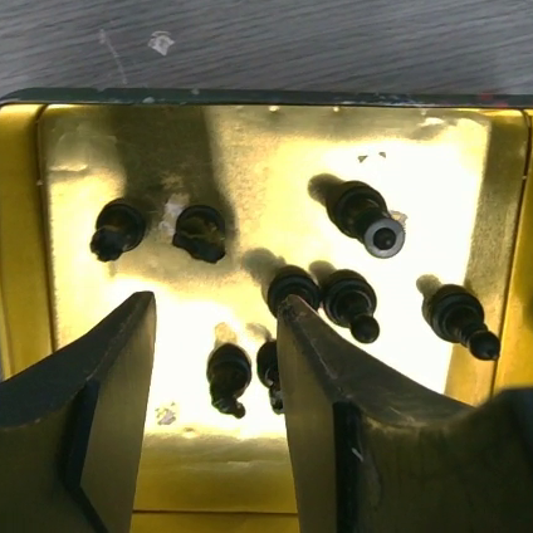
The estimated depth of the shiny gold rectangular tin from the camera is 18.8 cm.
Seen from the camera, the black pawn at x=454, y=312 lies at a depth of 19.0 cm.
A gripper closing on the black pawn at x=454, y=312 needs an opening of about 1.6 cm.
